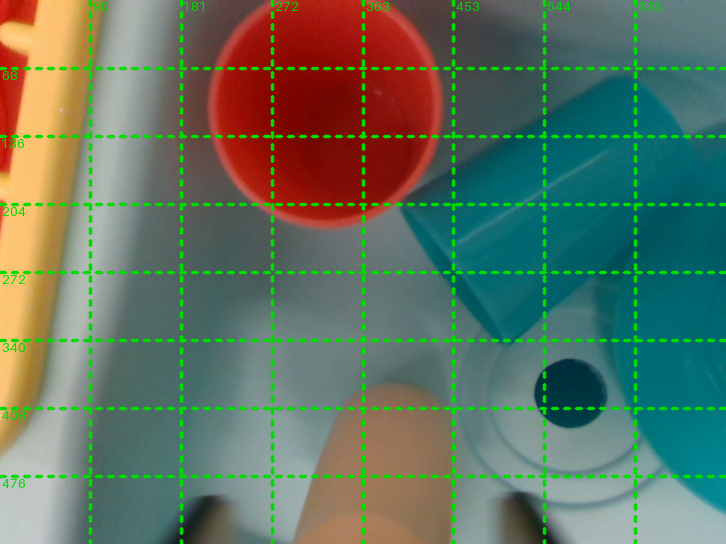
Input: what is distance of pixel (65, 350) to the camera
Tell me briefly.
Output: 12.2 cm, roughly.
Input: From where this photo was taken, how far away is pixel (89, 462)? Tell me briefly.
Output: Looks like 12.9 cm.
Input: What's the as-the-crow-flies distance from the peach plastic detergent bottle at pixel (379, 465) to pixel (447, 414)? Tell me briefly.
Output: Around 4.4 cm, point to point.
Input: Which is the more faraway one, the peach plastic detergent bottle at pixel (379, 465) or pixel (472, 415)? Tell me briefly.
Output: Pixel (472, 415) is farther.
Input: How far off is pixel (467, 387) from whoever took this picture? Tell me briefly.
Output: I'd say 18.2 cm.
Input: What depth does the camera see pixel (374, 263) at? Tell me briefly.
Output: Maybe 18.0 cm.
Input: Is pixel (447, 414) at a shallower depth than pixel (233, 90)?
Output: No
